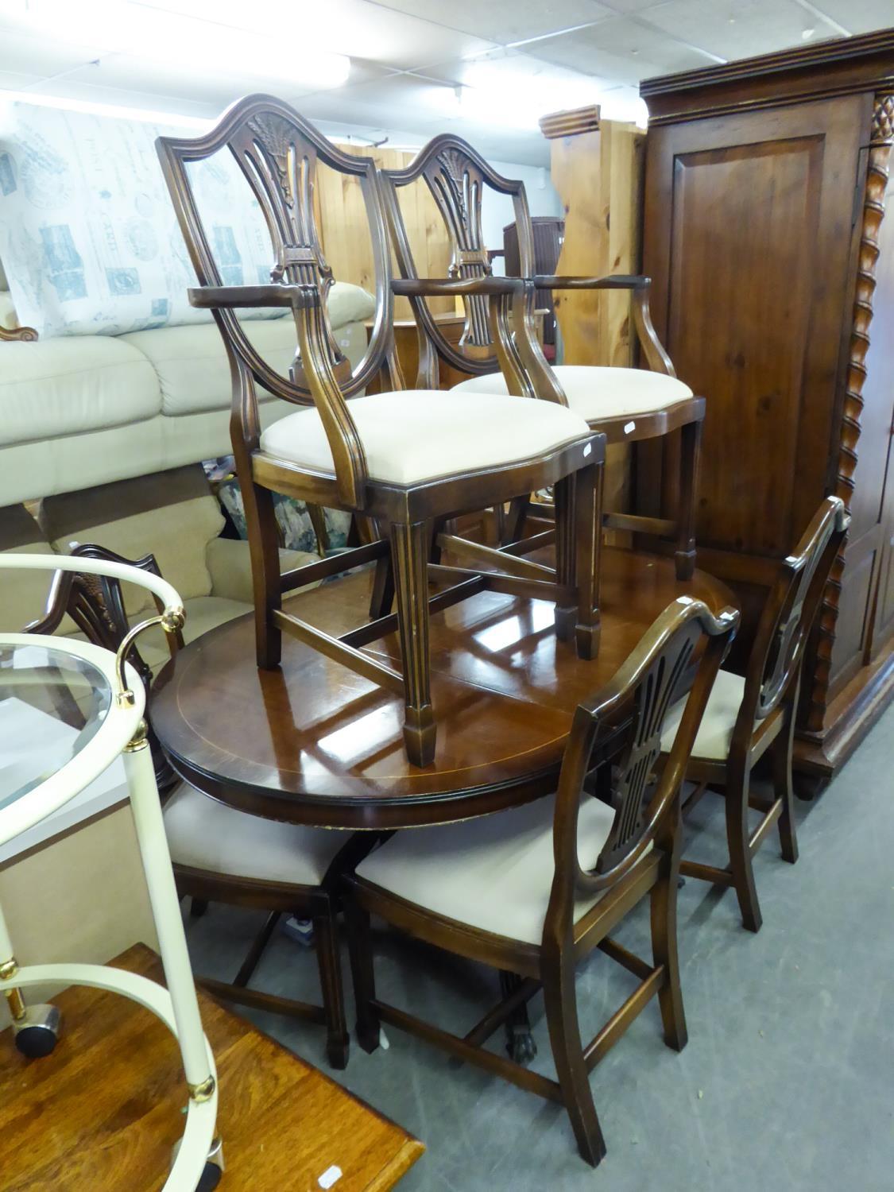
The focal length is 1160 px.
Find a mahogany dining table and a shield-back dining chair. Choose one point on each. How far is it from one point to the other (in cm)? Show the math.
Mahogany dining table: pixel (355, 720), depth ≈ 198.8 cm
Shield-back dining chair: pixel (377, 429), depth ≈ 187.7 cm
Difference in the image plane ≈ 48.6 cm
Depth difference = 198.8 - 187.7 = 11.1 cm
Distance = sqrt(difference in the image plane^2 + depth difference^2) = sqrt(48.6^2 + 11.1^2) = 49.9 cm
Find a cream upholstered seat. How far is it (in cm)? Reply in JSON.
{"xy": [431, 433], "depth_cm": 184.3}
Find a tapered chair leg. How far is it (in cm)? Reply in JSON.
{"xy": [415, 636], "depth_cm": 178.9}
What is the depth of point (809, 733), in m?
2.800
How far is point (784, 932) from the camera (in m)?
2.361
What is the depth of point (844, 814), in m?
2.741
